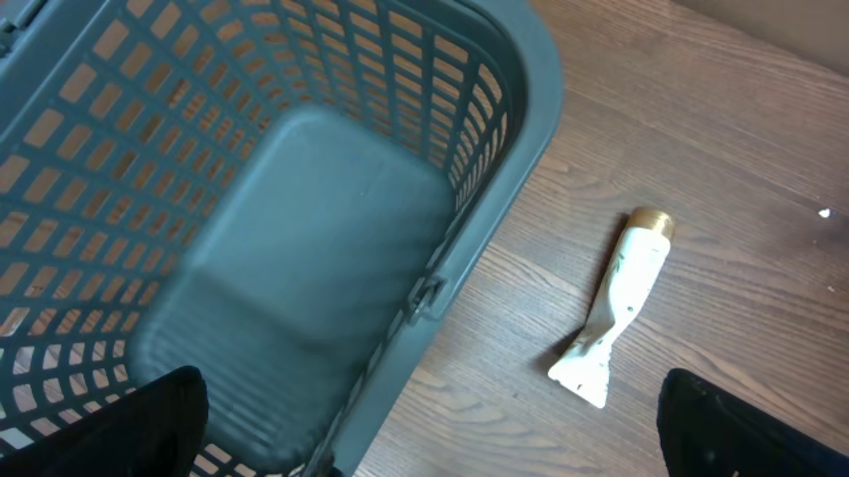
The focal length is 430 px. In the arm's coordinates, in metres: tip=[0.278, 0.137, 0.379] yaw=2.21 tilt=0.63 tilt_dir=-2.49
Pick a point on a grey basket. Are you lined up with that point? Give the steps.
Grey basket: pixel (518, 121)
Spot straight below the gripper: (426, 351)
Error right in the picture ≈ 0.047 m
Error up in the picture ≈ 0.116 m
Picture right, in the arm's axes = (cos(yaw), sin(yaw)) = (cos(2.21), sin(2.21)) = (-0.597, 0.803)
Picture up, in the arm's axes = (-sin(yaw), cos(yaw)) = (-0.803, -0.597)
Move = error right × picture right + error up × picture up = 0.047 × (-0.597, 0.803) + 0.116 × (-0.803, -0.597) = (-0.121, -0.032) m
New position = tip + move = (0.278, 0.137) + (-0.121, -0.032) = (0.157, 0.105) m
Length of the move = √((-0.121)² + (-0.032)²) = 0.125 m
Lined up (within 0.02 m)? 0.125 ≥ 0.02, so no
